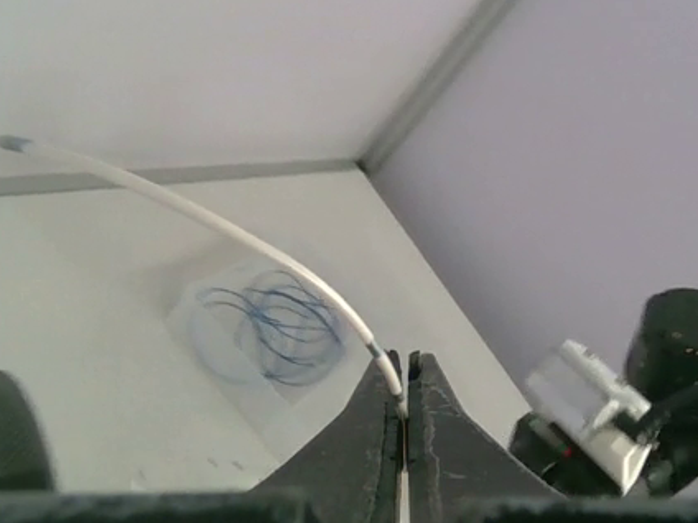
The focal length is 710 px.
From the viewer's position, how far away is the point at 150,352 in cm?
65.3

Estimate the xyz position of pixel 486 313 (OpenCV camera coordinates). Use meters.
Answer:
(0.196, 0.074, 0.989)

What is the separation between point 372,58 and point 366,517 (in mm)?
857

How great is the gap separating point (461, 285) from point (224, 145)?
383 millimetres

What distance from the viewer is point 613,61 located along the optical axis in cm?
82.7

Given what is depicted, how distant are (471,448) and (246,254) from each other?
28.38 inches

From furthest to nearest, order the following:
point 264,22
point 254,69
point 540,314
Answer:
point 540,314 → point 254,69 → point 264,22

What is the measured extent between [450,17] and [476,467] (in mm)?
885

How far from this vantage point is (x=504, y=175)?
94.3 cm

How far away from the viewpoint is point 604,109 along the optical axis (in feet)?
2.76

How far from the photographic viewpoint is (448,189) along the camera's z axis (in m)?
1.01

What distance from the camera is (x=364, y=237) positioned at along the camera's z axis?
3.082 feet

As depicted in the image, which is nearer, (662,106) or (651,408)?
(651,408)

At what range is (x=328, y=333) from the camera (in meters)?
0.78

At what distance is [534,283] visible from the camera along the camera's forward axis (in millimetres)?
939

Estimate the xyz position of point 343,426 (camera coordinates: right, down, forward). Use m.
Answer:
(-0.001, 0.024, 0.101)

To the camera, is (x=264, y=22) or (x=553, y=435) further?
(x=264, y=22)

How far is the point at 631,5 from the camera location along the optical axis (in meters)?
0.80

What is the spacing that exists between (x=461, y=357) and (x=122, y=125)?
476 millimetres

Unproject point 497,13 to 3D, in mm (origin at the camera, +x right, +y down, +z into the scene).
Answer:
(194, -320, 908)

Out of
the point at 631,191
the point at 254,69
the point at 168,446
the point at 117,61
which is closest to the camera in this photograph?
the point at 168,446

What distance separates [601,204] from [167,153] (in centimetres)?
52.2
